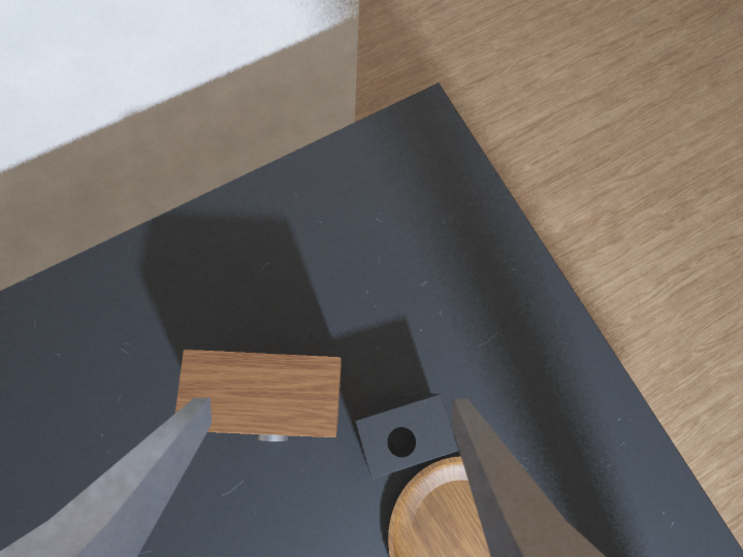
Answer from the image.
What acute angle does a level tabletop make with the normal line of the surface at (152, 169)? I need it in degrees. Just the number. 0
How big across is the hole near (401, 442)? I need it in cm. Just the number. 2.5
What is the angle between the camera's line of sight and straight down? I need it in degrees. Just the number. 13
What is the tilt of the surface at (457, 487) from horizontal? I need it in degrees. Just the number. 0
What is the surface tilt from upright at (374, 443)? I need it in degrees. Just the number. 90
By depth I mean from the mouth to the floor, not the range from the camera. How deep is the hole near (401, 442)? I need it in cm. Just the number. 3.4
